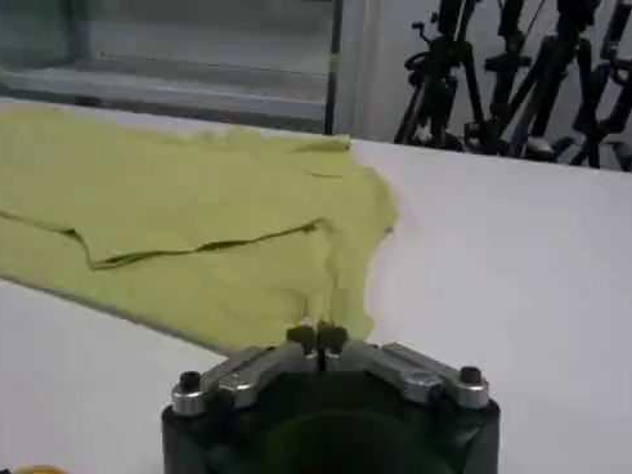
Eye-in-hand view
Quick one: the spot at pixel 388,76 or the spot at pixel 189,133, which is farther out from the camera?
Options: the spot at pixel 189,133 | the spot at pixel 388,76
the spot at pixel 388,76
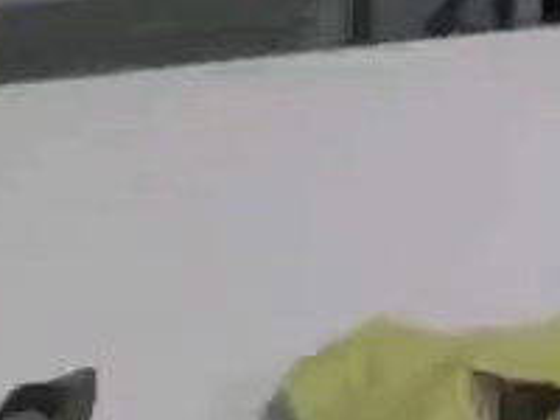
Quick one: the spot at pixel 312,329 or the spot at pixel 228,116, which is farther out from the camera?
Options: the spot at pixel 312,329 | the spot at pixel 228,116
the spot at pixel 228,116
